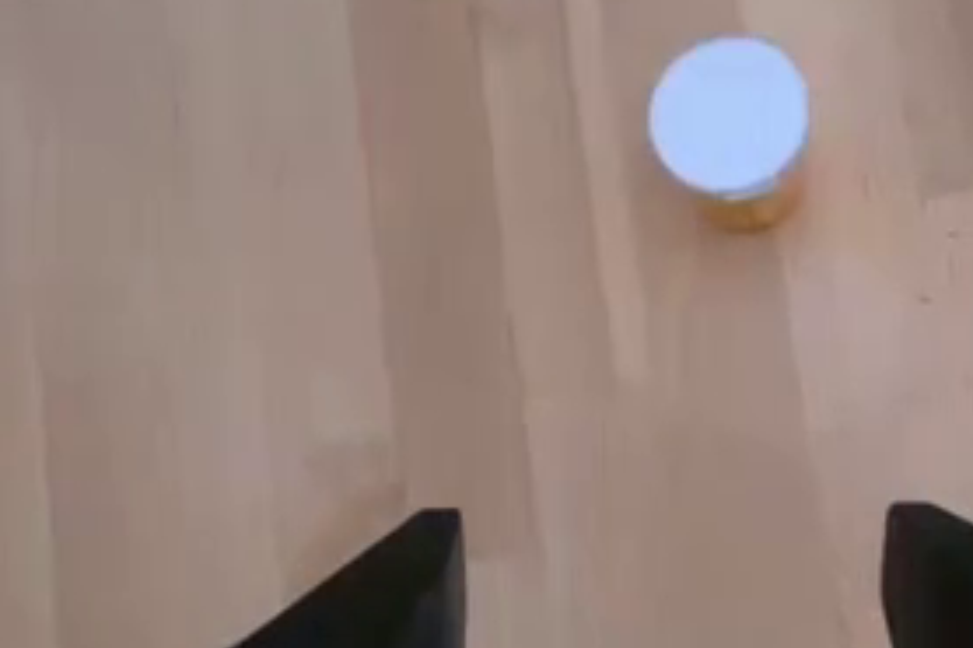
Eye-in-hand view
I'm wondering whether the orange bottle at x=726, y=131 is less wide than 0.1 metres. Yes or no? yes
